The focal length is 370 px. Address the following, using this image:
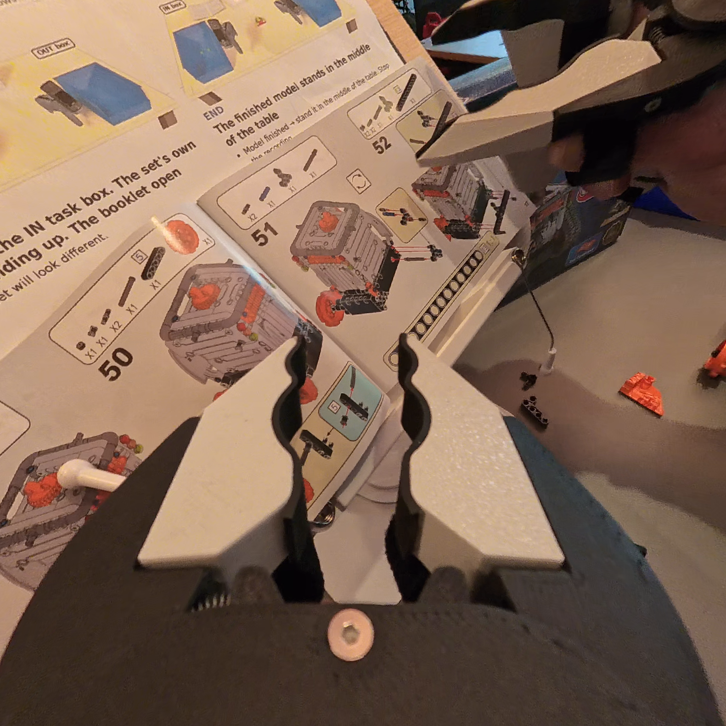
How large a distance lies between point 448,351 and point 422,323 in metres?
0.02

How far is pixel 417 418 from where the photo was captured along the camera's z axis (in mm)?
101

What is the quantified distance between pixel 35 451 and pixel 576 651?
0.16m

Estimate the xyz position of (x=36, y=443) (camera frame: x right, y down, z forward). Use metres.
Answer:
(-0.112, 0.028, 0.123)

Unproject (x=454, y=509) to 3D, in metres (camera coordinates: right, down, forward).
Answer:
(0.017, 0.028, 0.069)

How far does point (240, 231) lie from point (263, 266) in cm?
1.8

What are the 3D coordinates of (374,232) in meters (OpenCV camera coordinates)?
(0.005, -0.070, 0.201)

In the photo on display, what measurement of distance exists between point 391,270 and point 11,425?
171mm

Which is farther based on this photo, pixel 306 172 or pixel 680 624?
pixel 306 172

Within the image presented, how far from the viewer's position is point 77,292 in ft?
0.44

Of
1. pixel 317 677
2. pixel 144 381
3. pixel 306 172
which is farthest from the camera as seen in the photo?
pixel 306 172

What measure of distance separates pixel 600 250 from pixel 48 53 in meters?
0.55

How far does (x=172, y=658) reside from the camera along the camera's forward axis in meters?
0.04

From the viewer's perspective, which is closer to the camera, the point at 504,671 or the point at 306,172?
the point at 504,671

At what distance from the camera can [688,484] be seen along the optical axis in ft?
0.98

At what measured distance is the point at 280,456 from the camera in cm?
8.0

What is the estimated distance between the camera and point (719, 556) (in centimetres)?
26.6

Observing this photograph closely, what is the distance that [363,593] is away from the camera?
0.917ft

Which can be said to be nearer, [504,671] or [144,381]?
[504,671]

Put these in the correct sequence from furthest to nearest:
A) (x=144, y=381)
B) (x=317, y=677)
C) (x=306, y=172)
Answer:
(x=306, y=172), (x=144, y=381), (x=317, y=677)

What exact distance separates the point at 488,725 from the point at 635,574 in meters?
0.04

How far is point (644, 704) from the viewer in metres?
0.05

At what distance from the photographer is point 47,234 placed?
0.14 metres
